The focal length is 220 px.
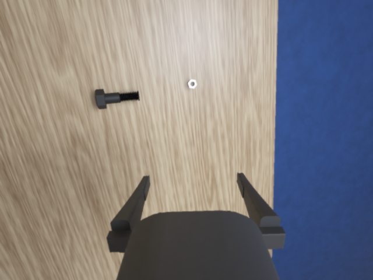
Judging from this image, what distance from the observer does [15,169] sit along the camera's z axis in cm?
25.0

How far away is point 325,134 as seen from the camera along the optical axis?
1.251m

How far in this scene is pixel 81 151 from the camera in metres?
0.264

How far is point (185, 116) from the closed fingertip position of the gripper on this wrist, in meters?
0.124

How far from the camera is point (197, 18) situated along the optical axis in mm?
256

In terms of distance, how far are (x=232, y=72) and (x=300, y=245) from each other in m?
1.578

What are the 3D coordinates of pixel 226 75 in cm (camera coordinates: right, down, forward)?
(5.1, -8.2, 28.5)

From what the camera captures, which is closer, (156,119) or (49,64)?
(49,64)

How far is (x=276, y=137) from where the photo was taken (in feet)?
3.820

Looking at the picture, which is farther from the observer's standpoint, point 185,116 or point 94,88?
point 185,116

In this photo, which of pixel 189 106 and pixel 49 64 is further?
pixel 189 106

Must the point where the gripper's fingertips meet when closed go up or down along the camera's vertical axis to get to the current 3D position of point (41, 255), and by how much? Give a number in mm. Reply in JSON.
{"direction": "down", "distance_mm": 118}

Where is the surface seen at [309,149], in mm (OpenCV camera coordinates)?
(685, 50, 1250)

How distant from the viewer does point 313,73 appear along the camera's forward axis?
1.108 m

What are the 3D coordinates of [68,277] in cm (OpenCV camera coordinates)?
(-16.3, 19.0, 31.0)

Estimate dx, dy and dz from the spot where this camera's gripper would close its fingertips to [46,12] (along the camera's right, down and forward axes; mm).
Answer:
(-140, -153, 38)

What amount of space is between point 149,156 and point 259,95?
6.65 inches

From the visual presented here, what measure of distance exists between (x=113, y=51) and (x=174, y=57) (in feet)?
0.222

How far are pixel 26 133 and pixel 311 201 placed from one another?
1529 mm

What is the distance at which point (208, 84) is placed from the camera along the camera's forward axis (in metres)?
0.282

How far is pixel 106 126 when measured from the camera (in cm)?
26.3

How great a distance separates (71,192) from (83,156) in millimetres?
50

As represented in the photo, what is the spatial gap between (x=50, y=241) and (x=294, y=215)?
141.7 cm

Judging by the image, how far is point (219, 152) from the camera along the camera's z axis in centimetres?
31.6
